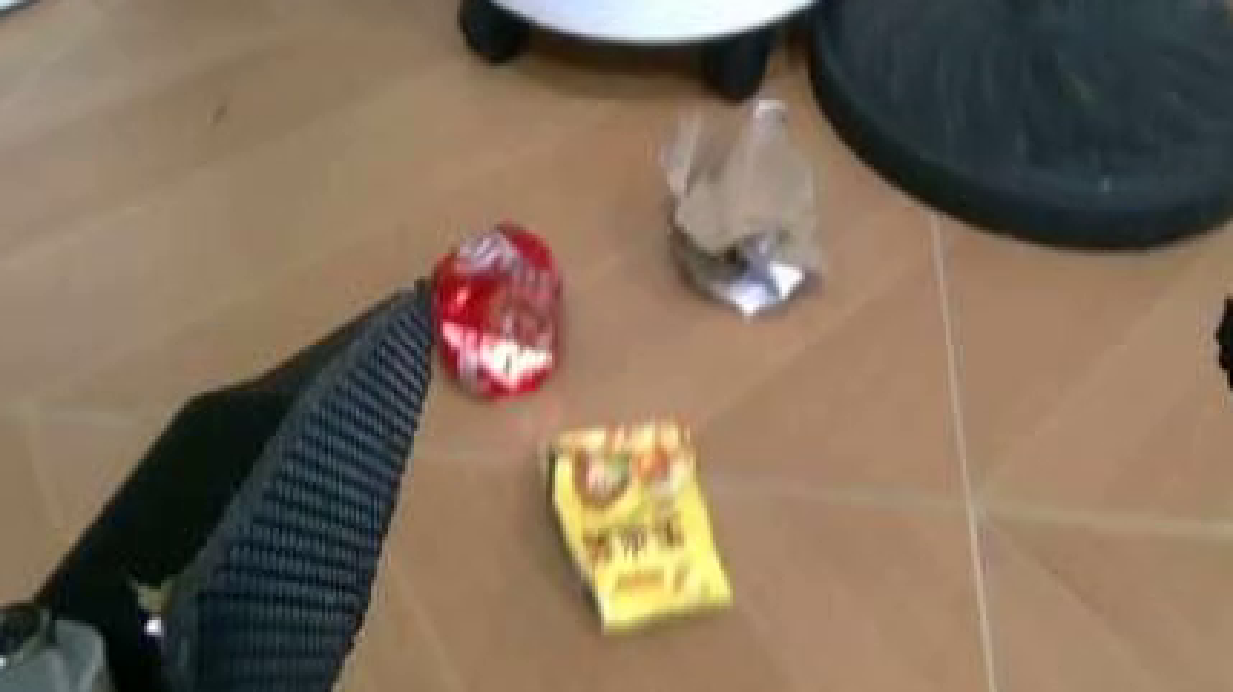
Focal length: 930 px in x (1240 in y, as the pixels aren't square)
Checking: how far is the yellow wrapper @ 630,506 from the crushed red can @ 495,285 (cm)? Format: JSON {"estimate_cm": 15.0}
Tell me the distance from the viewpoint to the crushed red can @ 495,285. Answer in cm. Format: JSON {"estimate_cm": 60.9}
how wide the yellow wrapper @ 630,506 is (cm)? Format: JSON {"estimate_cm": 8.2}
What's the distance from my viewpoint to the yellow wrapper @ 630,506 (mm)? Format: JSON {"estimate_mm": 546}
